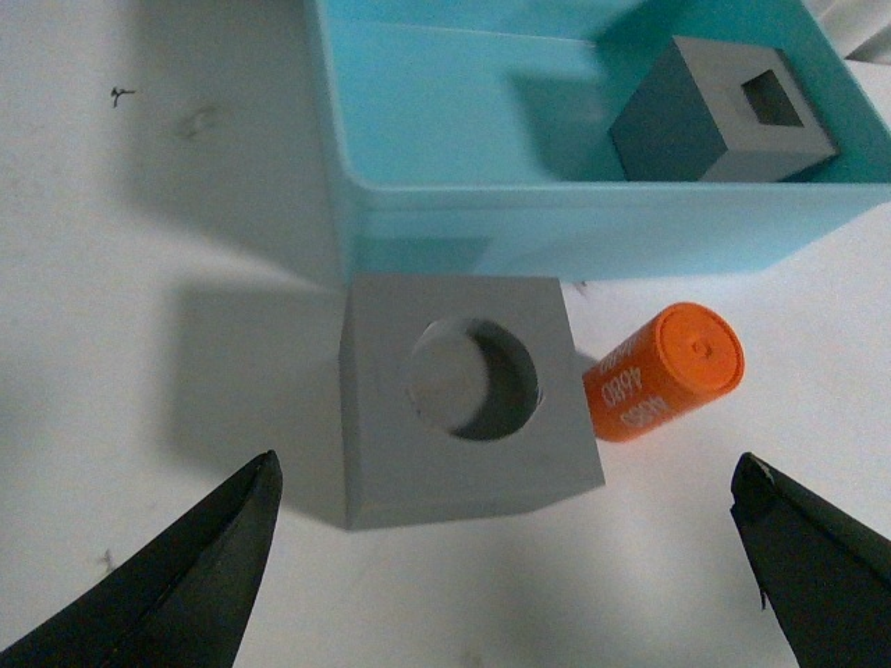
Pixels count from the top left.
If the goal is to get the recessed cube at column 719, row 112 nearer the photo's vertical midline, should I tap its right or left side? right
Viewing this photo on a small screen that starts at the top and scrolls down, which of the recessed cube at column 719, row 112 or the cylinder at column 682, row 361 comes into view last? the cylinder
Should a stitched panorama frame go on the left or right edge to reveal more space on the cylinder at column 682, row 361's side of the gripper? right
If I flick the recessed cube at column 719, row 112 sideways toward whichever left-or-right border of the image is farthest, does it go left or right? left
Trimming the image from the bottom edge upward, which of the cylinder at column 682, row 361 or the recessed cube at column 719, row 112 stays visible longer? the recessed cube
